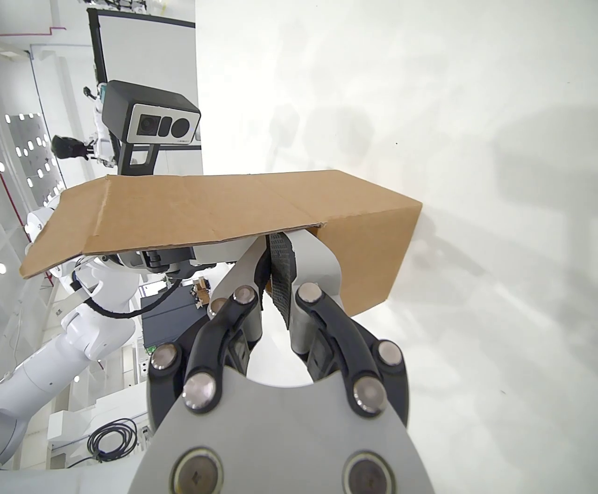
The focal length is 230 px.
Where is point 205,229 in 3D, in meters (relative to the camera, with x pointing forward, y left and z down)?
(0.084, 0.029, -0.004)

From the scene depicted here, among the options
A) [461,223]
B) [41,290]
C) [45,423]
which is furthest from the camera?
[41,290]

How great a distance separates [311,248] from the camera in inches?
3.70

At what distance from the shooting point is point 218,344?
0.221 ft

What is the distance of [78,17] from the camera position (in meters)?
4.832

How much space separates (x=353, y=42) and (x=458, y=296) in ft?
0.601

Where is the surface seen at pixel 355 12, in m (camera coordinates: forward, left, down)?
(0.142, -0.051, -0.159)

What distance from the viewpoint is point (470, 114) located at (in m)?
0.101

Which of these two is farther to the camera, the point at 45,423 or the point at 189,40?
the point at 45,423

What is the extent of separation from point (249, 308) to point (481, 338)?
0.430 ft

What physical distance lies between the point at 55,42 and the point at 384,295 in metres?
8.762

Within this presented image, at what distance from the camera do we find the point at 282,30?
0.215m

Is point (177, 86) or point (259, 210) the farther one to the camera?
point (177, 86)

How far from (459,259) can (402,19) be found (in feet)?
0.469

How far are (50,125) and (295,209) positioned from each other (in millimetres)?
8191

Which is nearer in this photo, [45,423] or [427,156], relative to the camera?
[427,156]

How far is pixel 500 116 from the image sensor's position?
0.090m

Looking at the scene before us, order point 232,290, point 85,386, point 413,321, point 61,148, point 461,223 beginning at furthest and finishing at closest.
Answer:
point 85,386, point 61,148, point 413,321, point 461,223, point 232,290

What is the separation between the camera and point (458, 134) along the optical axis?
0.107 meters

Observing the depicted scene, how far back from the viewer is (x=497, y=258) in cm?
10.3

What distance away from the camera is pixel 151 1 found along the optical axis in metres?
3.780

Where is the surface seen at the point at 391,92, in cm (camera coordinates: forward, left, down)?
(13.4, -6.9, -9.4)

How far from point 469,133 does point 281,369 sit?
41.4 centimetres
